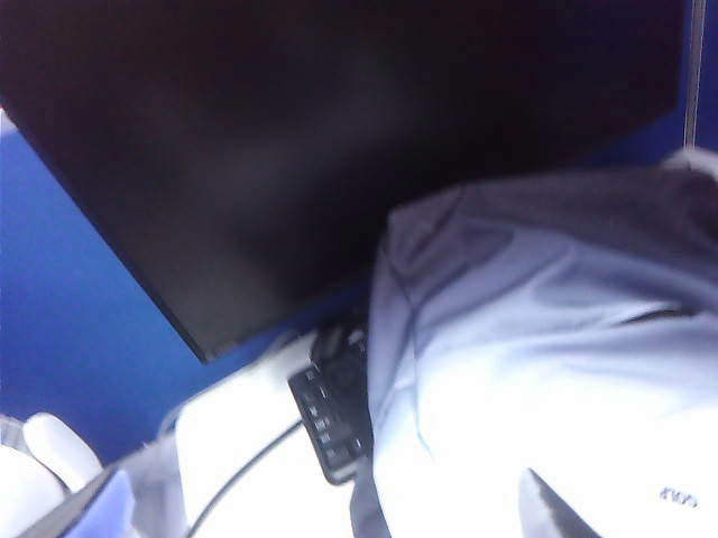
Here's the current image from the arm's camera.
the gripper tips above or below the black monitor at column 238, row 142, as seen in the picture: below
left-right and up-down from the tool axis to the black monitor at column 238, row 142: left: 101 mm; down: 32 mm
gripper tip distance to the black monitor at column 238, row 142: 369 mm
